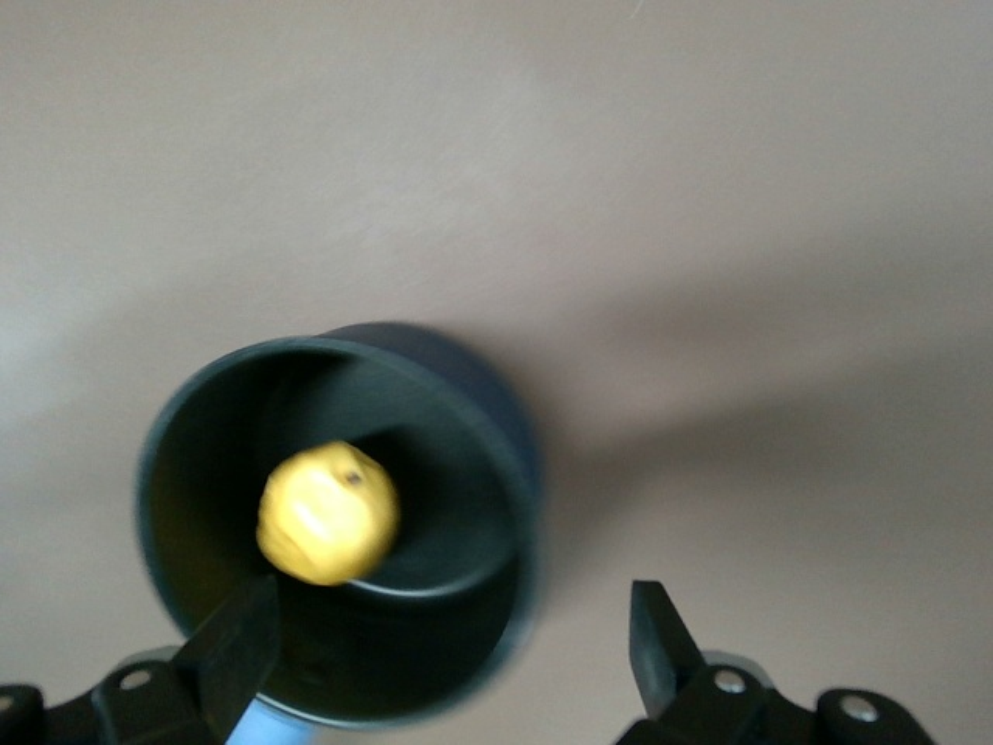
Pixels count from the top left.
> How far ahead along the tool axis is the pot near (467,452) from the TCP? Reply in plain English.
Projected onto the approach axis, the distance from the fingertips to the pot comes to 14.5 cm.
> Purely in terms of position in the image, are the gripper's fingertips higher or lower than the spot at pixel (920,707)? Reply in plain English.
In the image, the gripper's fingertips appear higher than the spot at pixel (920,707).
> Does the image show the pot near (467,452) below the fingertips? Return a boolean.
False.
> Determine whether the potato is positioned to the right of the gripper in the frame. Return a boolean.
false
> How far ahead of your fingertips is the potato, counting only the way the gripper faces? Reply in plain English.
Only counting the approach direction, the potato is forward of the fingertip plane by 11.1 cm.
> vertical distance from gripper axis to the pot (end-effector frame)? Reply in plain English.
In the gripper's frame, the pot sits relative to its pointing line, up or down, at 0.4 cm up.
